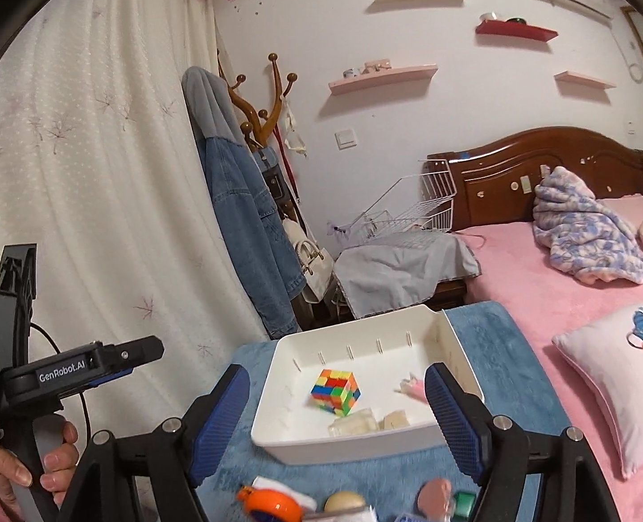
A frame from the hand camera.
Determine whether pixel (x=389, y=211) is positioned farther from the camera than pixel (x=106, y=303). Yes.
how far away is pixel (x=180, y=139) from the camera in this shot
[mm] Around 627 millimeters.
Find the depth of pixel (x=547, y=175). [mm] Around 956 millimeters.
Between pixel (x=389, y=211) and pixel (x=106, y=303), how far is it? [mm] Around 1217 millimeters.
